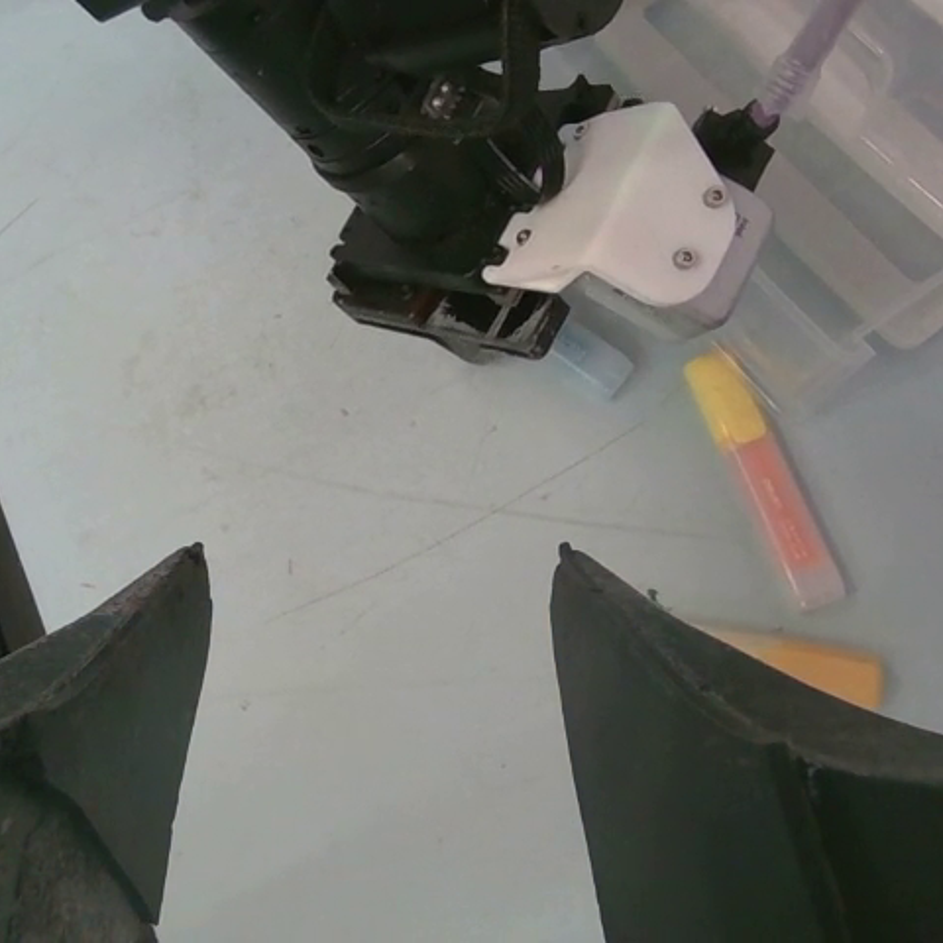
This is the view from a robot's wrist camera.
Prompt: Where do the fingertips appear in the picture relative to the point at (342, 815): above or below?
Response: Above.

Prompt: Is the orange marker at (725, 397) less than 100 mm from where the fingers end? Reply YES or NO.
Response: NO.

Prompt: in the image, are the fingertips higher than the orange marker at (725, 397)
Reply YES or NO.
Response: NO.

